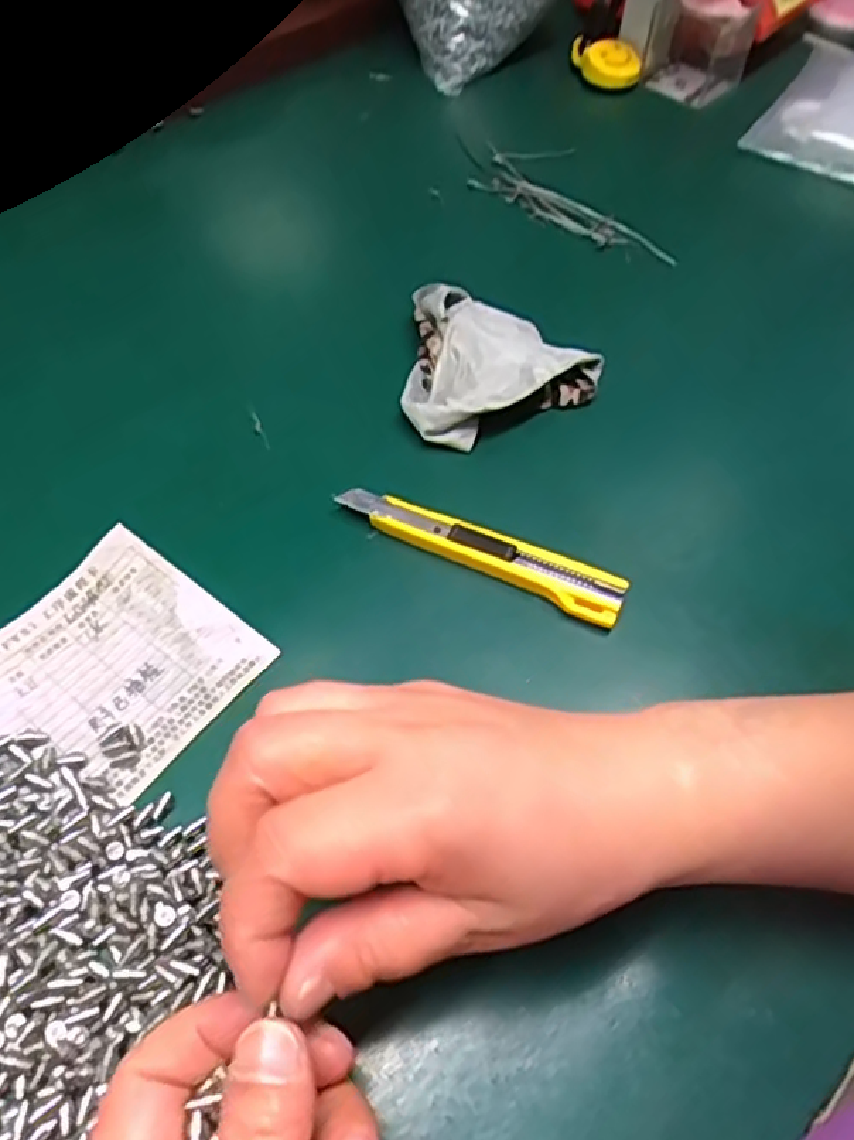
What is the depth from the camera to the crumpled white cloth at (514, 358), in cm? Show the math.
Edges: (410, 368), (603, 367)
Physical size across the view ≈ 9.7 cm
Size in pixels = √((603 - 410)² + (368 - 367)²) = 193 px
Focal length ≈ 820 px
Depth = focal length × physical size / size in pixels = 820 × 9.7 / 193 = 41.2 cm
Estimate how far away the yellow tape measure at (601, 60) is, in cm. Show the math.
Edges: (571, 63), (641, 63)
Physical size across the view ≈ 5.3 cm
Size in pixels = 641 - 571 = 70 px
Depth = focal length × physical size / size in pixels = 820 × 5.3 / 70 = 62.1 cm
